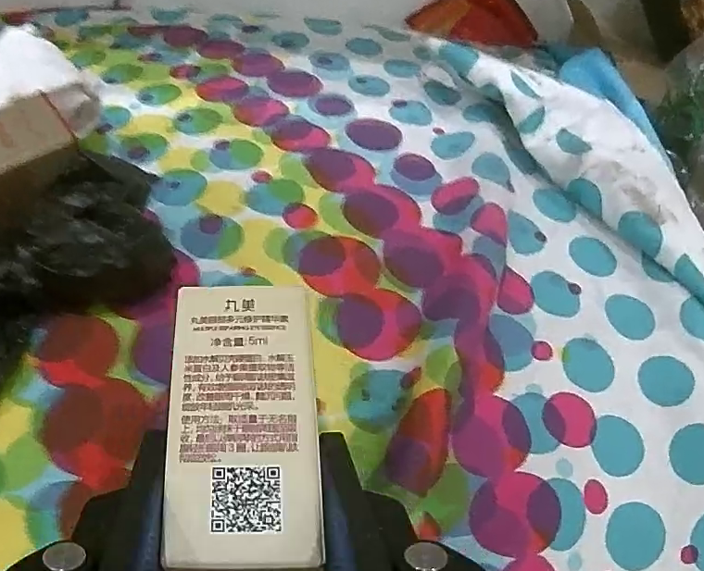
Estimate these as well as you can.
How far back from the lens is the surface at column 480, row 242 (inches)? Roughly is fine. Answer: 9 in
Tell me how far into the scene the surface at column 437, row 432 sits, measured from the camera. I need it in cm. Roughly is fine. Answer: 16 cm
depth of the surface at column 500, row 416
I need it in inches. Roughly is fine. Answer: 7 in
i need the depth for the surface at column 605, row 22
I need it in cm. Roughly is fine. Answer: 37 cm
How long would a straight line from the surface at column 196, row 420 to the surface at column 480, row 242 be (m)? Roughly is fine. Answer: 0.15 m
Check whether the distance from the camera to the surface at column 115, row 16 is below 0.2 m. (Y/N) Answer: N
